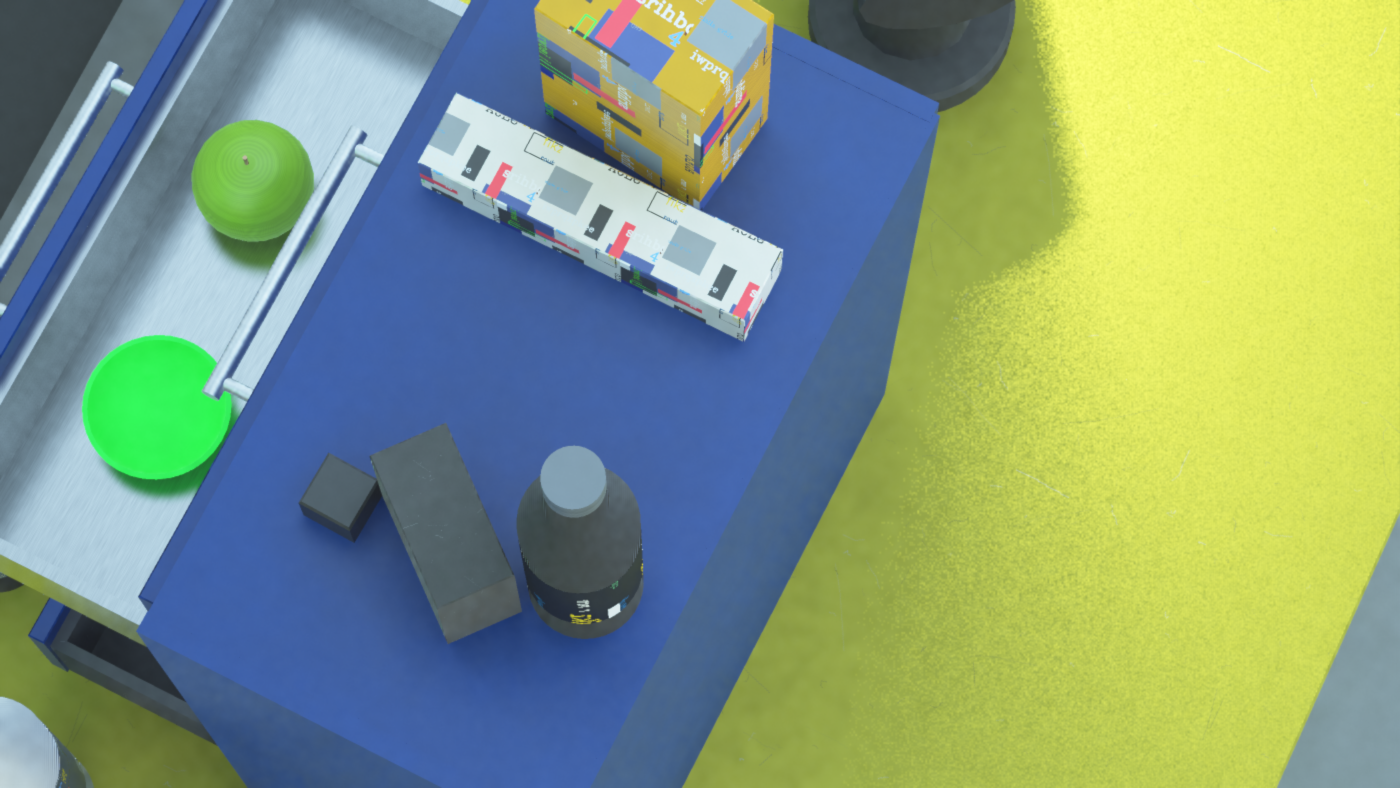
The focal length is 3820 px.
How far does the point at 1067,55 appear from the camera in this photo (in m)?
2.665

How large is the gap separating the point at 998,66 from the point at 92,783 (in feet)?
2.588

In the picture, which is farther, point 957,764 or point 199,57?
point 957,764

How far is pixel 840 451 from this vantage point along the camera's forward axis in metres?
2.469

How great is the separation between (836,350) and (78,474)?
45.6 cm

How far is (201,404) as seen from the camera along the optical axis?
2223mm

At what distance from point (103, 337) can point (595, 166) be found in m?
0.397

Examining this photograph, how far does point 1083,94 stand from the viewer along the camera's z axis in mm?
2657

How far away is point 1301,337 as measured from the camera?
2613 mm

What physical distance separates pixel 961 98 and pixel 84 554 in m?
0.752

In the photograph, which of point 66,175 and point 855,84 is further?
point 66,175

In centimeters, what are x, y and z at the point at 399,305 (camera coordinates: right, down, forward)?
(-15.8, -4.7, 200.9)

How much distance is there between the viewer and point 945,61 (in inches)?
103.39

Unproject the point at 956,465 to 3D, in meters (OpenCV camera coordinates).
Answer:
(0.174, 0.049, 2.589)

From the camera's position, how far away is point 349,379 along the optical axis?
6.557 feet

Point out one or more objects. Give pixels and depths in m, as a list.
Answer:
- bottle (581,545): 1.802 m

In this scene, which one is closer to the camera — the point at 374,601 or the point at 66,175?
the point at 374,601

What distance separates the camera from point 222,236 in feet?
7.395
